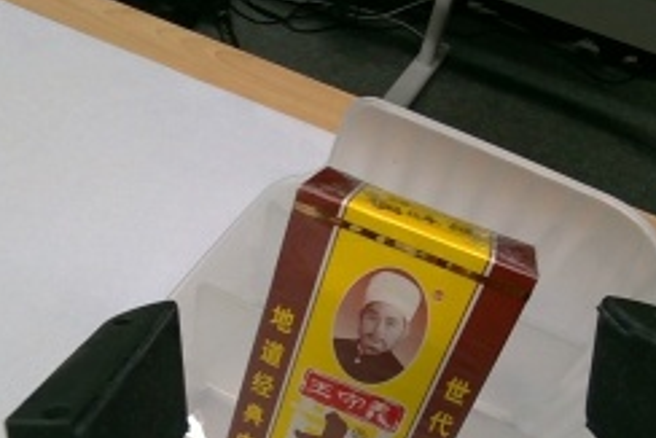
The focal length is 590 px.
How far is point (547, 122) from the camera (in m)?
1.596
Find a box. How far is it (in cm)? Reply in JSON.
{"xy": [404, 286], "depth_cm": 14.0}
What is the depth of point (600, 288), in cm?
21.9
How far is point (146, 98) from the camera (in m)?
0.346
